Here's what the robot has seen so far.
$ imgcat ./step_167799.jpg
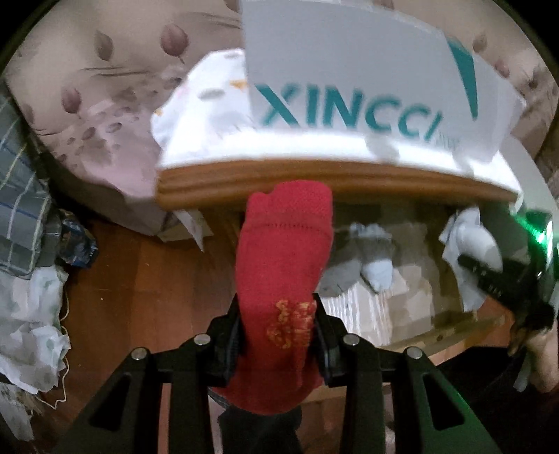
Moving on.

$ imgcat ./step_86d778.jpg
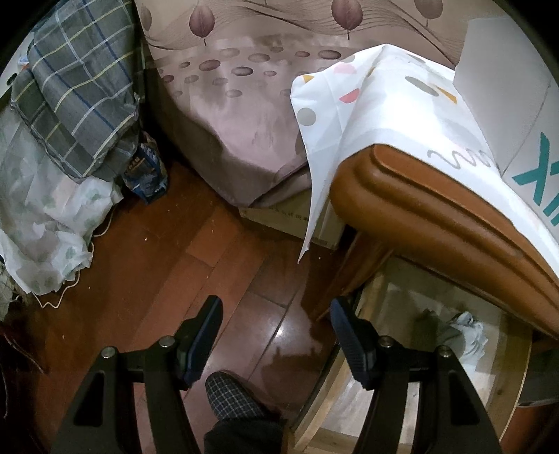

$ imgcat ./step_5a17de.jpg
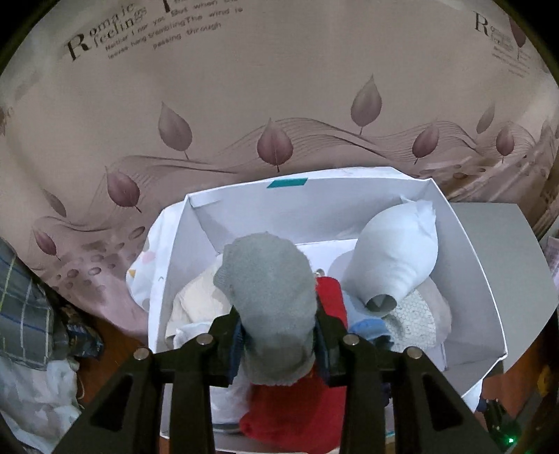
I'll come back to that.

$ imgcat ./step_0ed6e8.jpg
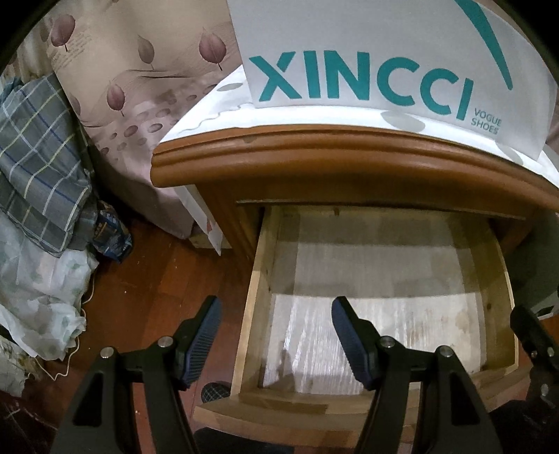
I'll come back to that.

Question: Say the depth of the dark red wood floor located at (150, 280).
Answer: 0.691 meters

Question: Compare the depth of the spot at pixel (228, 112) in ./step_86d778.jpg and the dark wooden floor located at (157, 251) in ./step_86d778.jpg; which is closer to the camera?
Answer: the spot at pixel (228, 112) in ./step_86d778.jpg

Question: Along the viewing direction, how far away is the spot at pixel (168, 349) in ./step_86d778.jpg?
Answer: 0.065 meters

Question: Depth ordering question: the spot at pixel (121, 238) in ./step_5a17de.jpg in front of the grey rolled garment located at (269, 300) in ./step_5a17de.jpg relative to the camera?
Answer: no

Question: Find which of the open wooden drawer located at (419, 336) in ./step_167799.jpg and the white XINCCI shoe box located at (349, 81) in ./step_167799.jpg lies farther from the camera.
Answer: the open wooden drawer

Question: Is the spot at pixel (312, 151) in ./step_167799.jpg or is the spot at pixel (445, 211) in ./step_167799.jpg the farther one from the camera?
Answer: the spot at pixel (445, 211) in ./step_167799.jpg

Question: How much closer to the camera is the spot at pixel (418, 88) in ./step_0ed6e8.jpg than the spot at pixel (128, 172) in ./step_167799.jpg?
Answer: 0.346 meters

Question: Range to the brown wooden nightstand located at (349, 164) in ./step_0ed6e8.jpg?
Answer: 0.118 meters

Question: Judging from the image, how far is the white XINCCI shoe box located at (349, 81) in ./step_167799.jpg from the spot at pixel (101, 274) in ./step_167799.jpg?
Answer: 0.953 meters

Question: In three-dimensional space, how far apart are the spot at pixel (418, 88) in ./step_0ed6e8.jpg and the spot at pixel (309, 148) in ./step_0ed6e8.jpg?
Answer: 0.097 meters

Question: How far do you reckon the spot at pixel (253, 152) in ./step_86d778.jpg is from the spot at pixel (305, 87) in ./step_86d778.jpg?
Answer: 0.184 meters

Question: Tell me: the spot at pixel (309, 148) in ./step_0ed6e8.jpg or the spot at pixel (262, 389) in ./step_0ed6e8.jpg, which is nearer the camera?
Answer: the spot at pixel (309, 148) in ./step_0ed6e8.jpg

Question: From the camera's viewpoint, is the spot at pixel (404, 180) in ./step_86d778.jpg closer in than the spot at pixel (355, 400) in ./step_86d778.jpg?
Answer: yes

